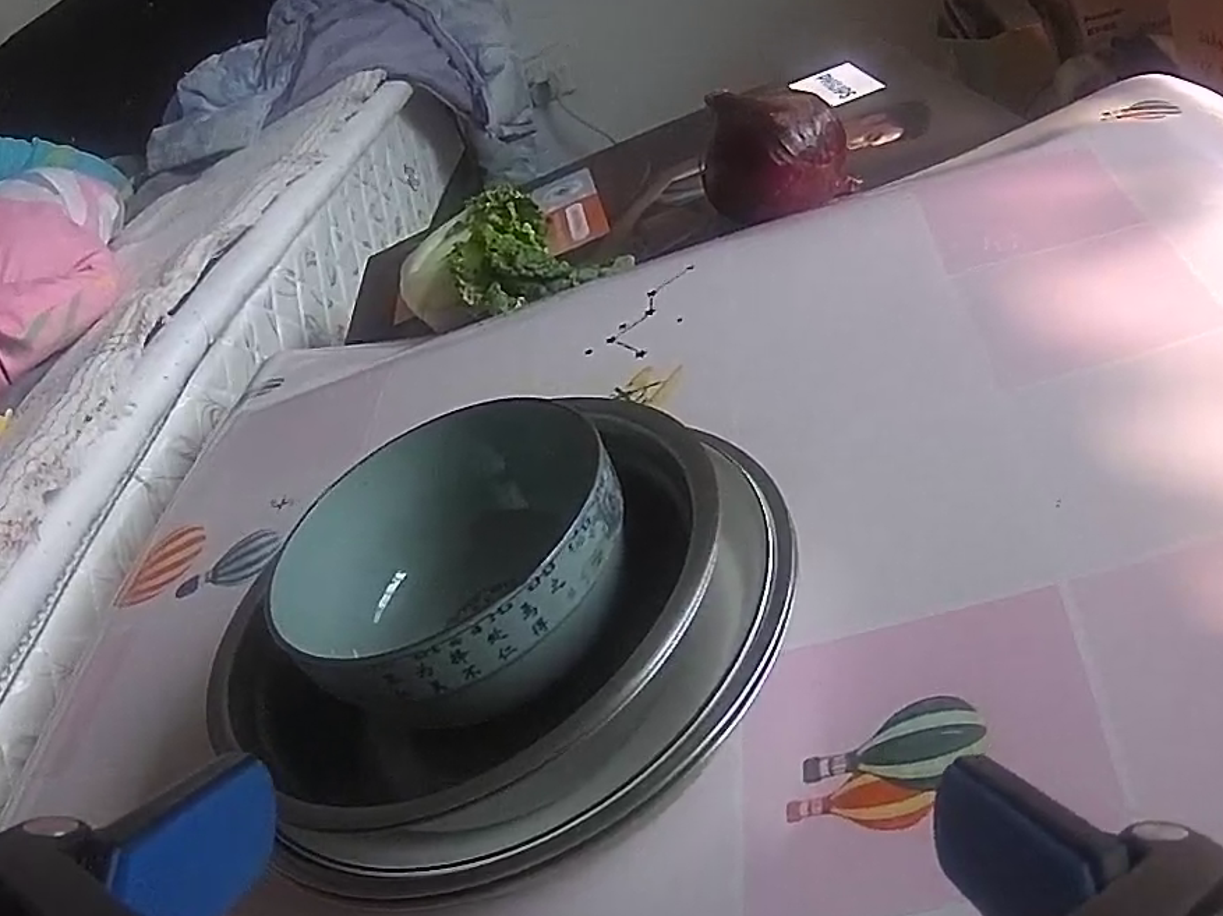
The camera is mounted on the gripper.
The pink cloth seen at <1215, 453> should sit in the middle of the final image. Trimming is not allowed, only adding canvas: which side, right or left?

right

Which side of the image centre is crowded by the pink cloth seen at <1215, 453>, right or left?

right

